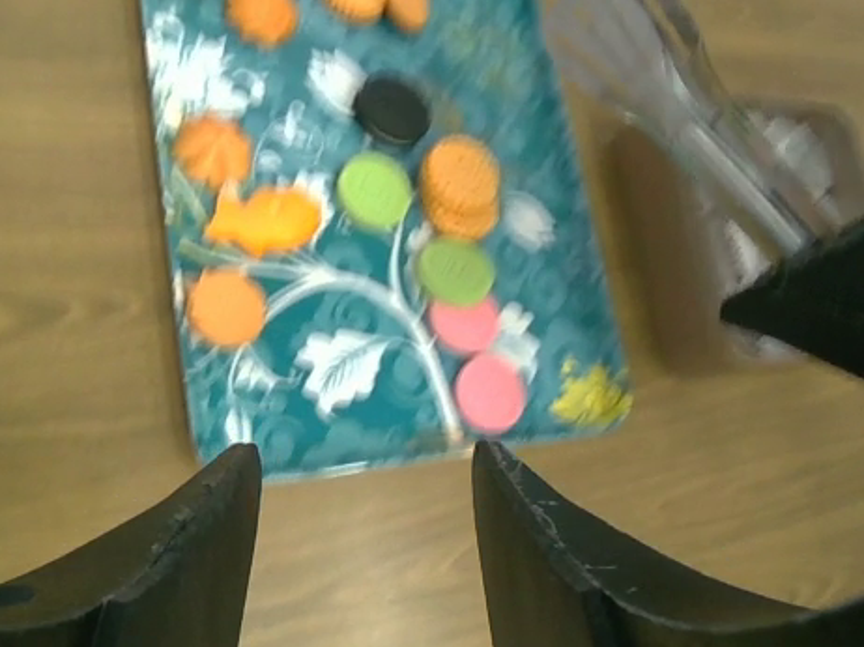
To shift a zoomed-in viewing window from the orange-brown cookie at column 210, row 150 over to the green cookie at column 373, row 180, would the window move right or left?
Right.
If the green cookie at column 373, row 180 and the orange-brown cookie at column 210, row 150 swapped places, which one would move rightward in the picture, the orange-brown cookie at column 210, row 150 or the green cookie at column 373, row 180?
The orange-brown cookie.
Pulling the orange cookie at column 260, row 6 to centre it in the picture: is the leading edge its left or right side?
Right.
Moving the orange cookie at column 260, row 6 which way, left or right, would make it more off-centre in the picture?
Left.
